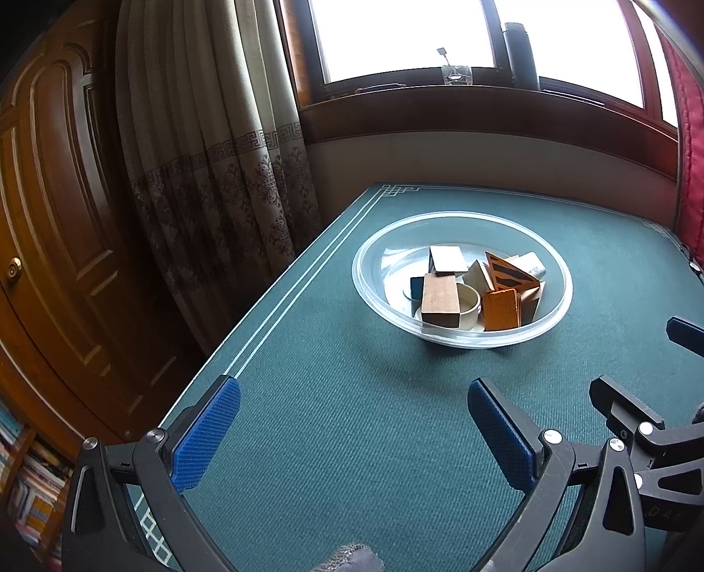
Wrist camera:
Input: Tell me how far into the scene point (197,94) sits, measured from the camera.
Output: 49.8 centimetres
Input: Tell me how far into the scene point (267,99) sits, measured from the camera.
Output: 52.3 centimetres
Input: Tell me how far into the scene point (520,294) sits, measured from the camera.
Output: 19.6 centimetres
